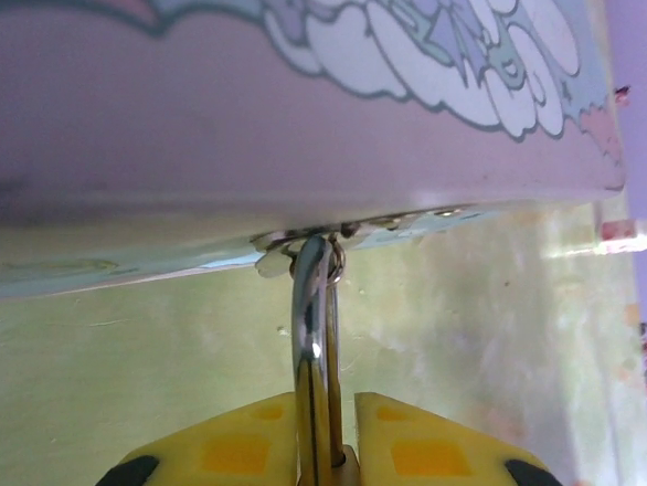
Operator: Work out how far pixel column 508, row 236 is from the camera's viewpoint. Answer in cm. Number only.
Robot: 25.9
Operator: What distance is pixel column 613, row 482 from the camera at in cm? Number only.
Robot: 34.3
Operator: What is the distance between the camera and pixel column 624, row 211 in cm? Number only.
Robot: 49.2
